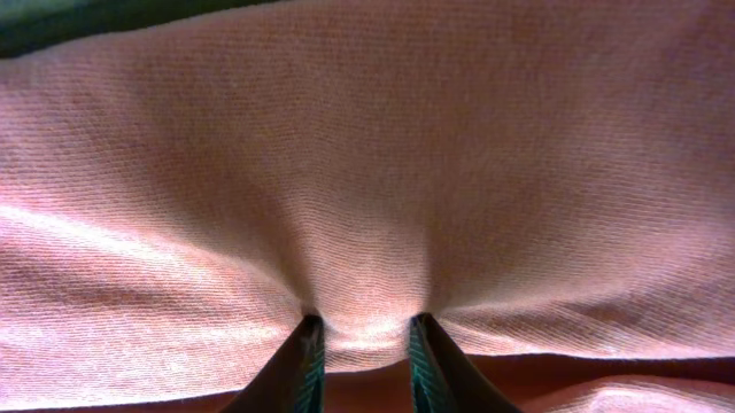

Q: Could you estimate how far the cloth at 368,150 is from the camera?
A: ~64 millimetres
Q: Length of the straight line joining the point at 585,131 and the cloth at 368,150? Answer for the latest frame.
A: ~37 millimetres
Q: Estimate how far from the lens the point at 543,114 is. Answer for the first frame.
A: ~61 millimetres
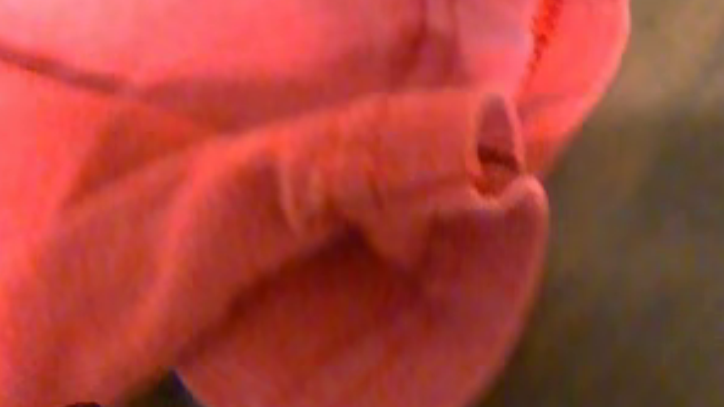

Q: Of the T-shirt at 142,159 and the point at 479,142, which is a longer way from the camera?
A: the T-shirt at 142,159
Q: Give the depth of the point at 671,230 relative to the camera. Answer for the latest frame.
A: ~118 millimetres
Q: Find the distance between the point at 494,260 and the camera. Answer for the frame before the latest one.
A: ~78 millimetres
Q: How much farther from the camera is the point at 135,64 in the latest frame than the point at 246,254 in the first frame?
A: 63 millimetres
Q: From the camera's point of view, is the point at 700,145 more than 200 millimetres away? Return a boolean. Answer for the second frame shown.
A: false
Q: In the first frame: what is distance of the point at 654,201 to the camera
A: ~70 millimetres
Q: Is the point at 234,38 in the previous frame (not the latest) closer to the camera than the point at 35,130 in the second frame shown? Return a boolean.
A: true
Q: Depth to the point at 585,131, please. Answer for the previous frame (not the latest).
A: ~63 millimetres
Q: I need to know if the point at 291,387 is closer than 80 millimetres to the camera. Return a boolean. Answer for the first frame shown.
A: true
